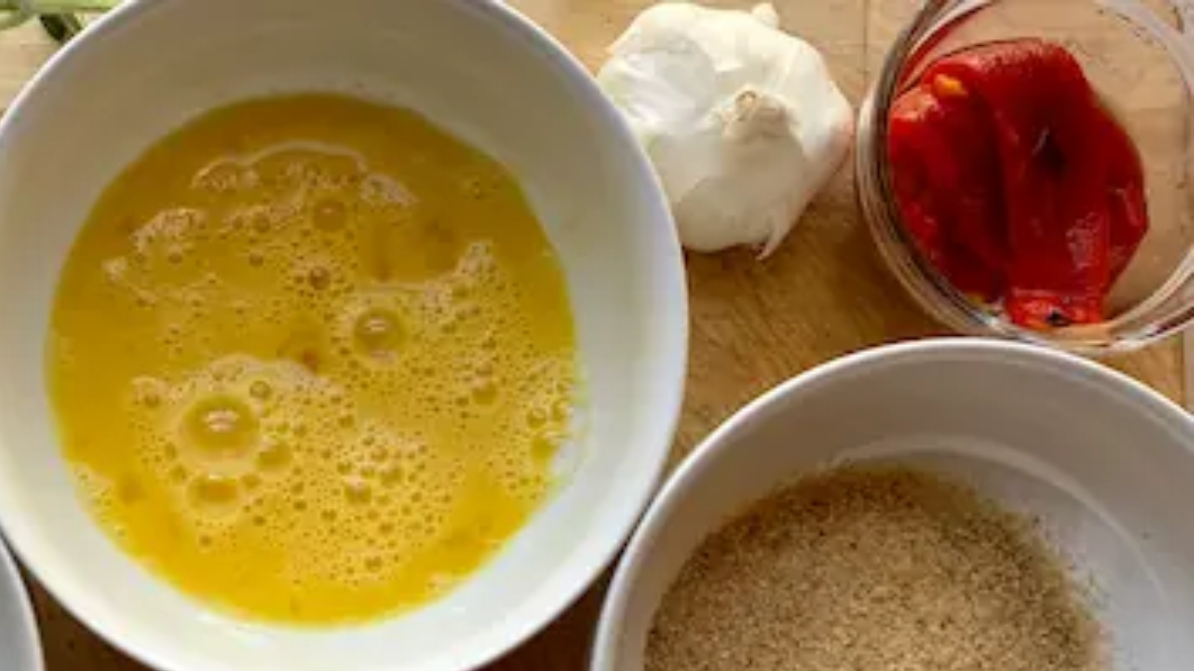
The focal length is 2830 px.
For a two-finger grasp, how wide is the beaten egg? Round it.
5 inches or so.
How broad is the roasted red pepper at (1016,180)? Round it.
It's about 2 inches across.
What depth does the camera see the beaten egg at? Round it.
Approximately 25 inches.
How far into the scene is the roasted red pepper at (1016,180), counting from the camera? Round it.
The camera is 25 inches from the roasted red pepper at (1016,180).
